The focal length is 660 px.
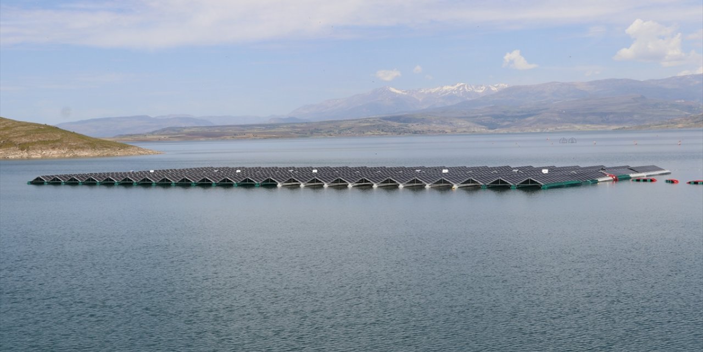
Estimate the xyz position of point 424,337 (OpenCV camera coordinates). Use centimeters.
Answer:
(439, 968, 3934)

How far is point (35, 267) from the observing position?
59.9m

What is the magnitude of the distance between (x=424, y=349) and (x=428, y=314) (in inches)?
231

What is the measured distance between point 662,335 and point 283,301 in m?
24.5

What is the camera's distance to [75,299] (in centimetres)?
4844

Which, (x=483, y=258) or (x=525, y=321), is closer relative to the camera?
(x=525, y=321)

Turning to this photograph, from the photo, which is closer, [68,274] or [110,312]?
[110,312]

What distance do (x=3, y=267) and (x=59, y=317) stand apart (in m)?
20.0

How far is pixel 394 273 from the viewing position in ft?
179

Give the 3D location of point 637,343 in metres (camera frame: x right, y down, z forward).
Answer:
(16.37, 9.56, 37.56)

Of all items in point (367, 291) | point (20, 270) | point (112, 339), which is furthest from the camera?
point (20, 270)

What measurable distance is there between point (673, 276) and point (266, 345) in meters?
32.8

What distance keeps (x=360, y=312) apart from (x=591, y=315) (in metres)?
15.0

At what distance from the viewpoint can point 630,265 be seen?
55.6 meters

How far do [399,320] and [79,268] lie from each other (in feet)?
106

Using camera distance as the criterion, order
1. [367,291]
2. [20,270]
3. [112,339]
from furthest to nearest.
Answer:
[20,270]
[367,291]
[112,339]

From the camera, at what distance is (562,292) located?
47.5 meters

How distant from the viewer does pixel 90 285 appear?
52.8 metres

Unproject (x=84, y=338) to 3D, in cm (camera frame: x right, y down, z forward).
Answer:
(-1637, 996, 4034)

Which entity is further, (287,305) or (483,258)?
(483,258)

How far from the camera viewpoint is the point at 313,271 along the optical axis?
5588 centimetres

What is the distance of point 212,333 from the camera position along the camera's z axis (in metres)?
40.8

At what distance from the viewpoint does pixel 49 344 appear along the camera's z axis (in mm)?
39406
